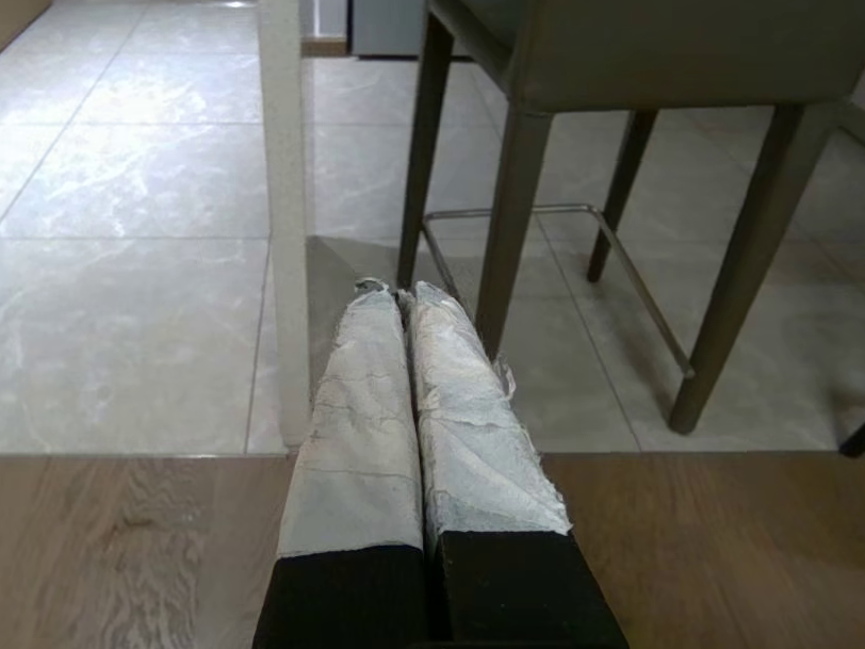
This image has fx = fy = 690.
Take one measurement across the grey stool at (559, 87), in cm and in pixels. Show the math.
Actual size ≈ 53.7 cm
Edge pixels: (425, 23), (797, 202)
Size in the image = sqrt((797 - 425)^2 + (202 - 23)^2) = 413 px
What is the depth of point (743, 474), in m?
0.995
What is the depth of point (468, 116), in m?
1.929
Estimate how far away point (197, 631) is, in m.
0.804
